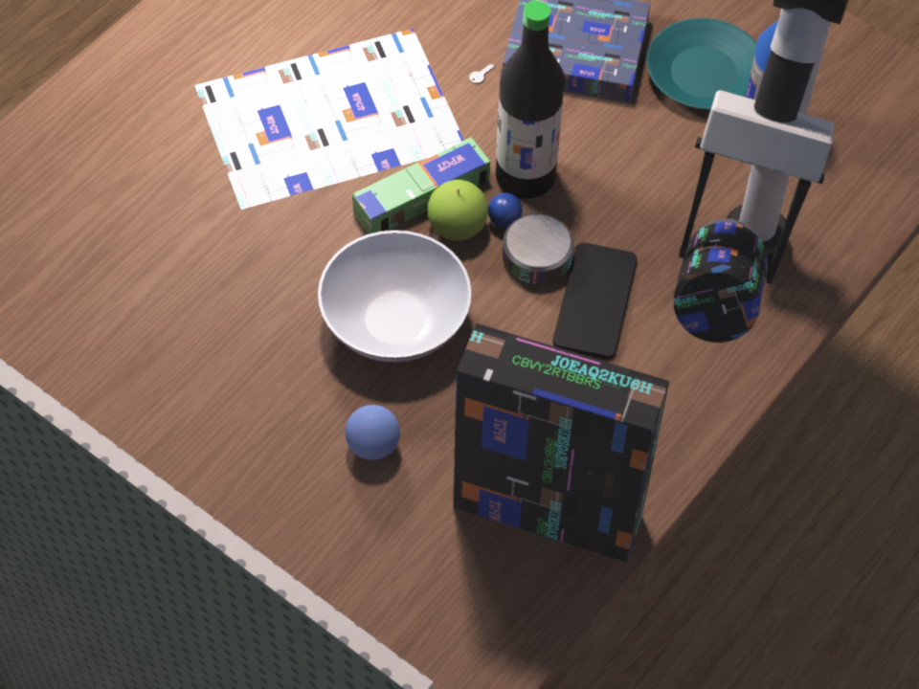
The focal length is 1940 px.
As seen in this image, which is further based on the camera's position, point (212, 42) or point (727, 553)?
point (727, 553)

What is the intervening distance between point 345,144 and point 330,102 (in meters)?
0.071

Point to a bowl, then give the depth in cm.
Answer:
(394, 295), 233.2 cm

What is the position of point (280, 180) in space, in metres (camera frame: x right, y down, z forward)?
(-0.223, -0.205, 2.427)

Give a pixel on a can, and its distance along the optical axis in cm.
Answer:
[537,249], 233.3 cm

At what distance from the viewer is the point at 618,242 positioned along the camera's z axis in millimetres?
2383

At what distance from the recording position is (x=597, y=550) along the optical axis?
7.051 ft

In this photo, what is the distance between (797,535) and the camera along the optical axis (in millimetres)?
3021

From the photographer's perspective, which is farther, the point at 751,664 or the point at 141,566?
the point at 751,664

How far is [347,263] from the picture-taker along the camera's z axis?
2.314 m

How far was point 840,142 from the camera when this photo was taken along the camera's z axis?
247.3 cm

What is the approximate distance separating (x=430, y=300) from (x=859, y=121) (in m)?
0.618

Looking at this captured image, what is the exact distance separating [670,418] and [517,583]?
0.912 feet

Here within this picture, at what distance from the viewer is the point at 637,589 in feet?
9.734

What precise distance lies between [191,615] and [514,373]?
399mm

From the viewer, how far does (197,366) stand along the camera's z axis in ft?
7.475

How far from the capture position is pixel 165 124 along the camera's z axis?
2.472m

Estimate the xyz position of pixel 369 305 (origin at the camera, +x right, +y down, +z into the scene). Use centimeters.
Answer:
(-10.8, -4.6, 232.3)

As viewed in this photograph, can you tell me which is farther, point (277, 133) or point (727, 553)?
point (727, 553)
